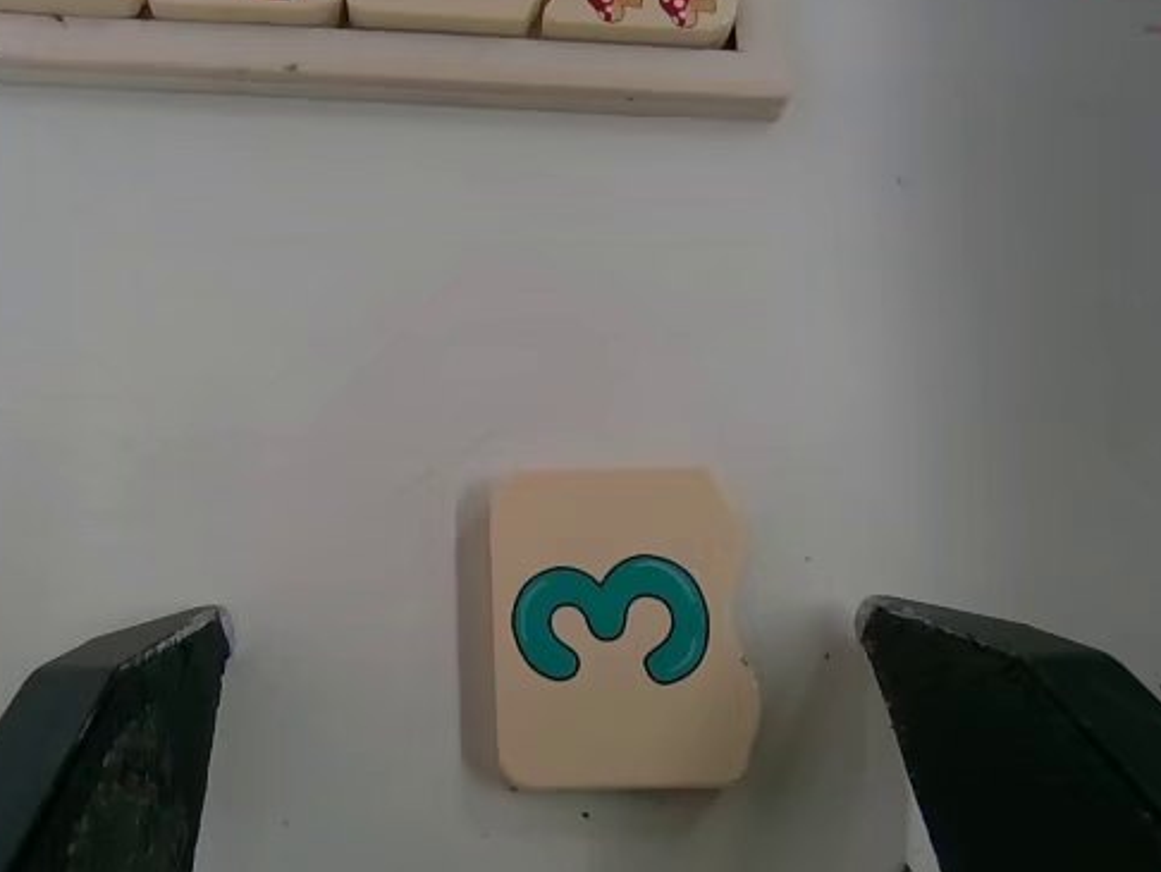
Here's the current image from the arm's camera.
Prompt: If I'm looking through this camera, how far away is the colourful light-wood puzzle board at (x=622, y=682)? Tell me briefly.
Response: The depth of the colourful light-wood puzzle board at (x=622, y=682) is 0.100 m.

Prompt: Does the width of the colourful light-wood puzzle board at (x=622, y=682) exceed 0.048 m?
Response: no

